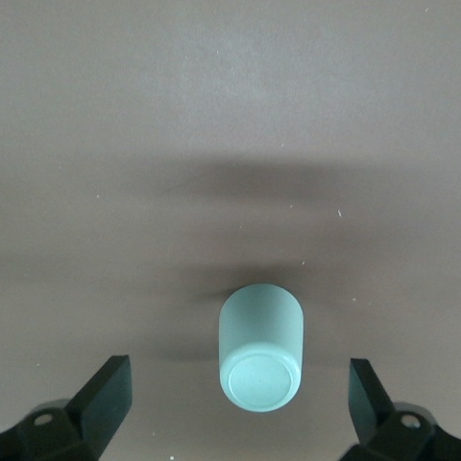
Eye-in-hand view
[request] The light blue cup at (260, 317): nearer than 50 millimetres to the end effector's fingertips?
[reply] nope
